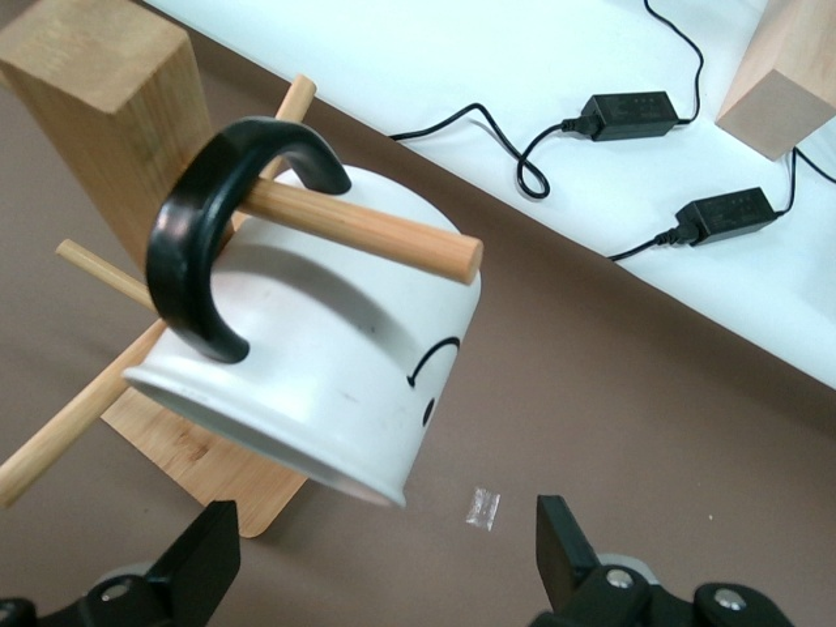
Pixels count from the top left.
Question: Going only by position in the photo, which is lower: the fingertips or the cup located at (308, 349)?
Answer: In the photo, the fingertips appear lower than the cup located at (308, 349).

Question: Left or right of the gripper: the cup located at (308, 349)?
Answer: Looks like left.

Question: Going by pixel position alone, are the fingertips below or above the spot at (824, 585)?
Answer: In the photo, the fingertips are above the spot at (824, 585).

